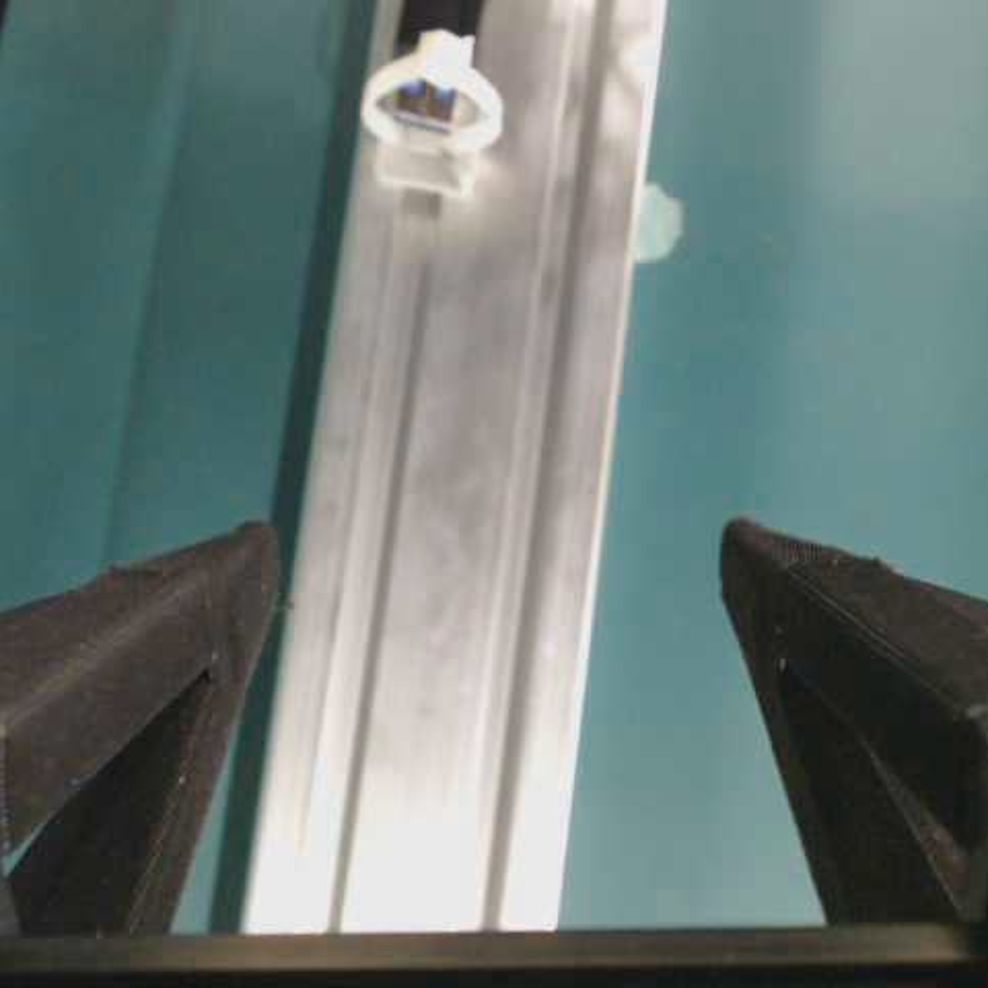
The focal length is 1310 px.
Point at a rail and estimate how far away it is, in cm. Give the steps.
Position in the image: (457, 620)
Endpoints: (311, 448), (607, 484)
Span in the image = sqrt((607 - 311)^2 + (484 - 448)^2) = 298 px
True span: about 5.9 cm
Distance from the camera = focal length * true span / span in the image = 1310 * 5.9 / 298 = 25.9 cm
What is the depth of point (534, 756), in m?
0.26
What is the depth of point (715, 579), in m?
0.29
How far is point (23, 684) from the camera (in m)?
0.09
